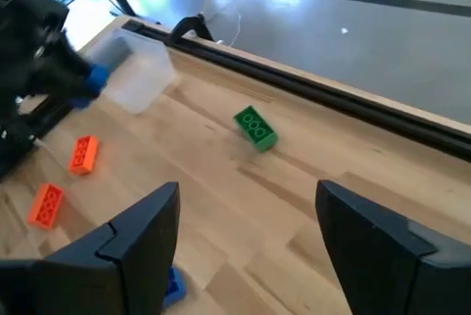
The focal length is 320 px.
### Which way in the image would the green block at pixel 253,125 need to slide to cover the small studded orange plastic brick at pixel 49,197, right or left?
left

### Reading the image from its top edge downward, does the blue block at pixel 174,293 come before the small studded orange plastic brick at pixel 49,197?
no

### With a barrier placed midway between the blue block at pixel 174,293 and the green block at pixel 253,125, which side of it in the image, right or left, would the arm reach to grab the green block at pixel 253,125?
right

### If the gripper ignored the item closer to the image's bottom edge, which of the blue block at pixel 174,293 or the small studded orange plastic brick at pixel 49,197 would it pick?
the small studded orange plastic brick

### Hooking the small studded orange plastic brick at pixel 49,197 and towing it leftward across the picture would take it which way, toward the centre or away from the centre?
away from the centre

